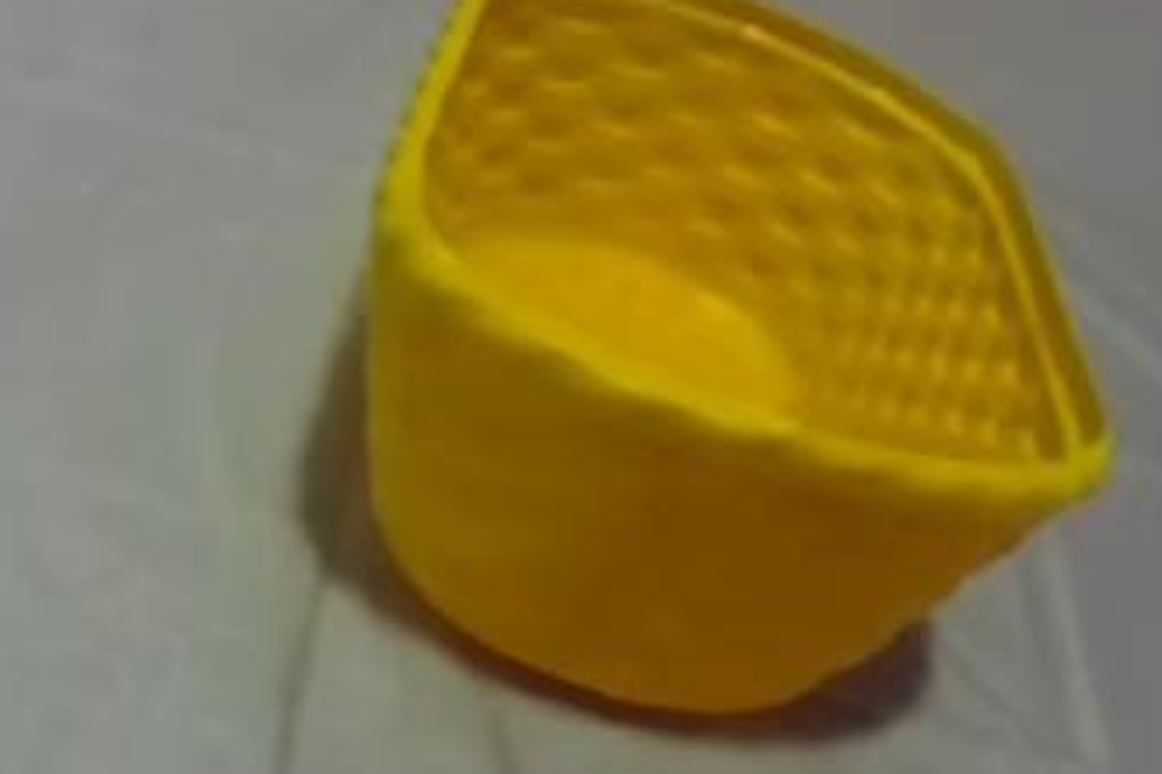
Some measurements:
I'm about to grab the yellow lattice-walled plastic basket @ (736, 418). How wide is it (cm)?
approximately 14.5 cm
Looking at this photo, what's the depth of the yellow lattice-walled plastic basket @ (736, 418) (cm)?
approximately 23.8 cm
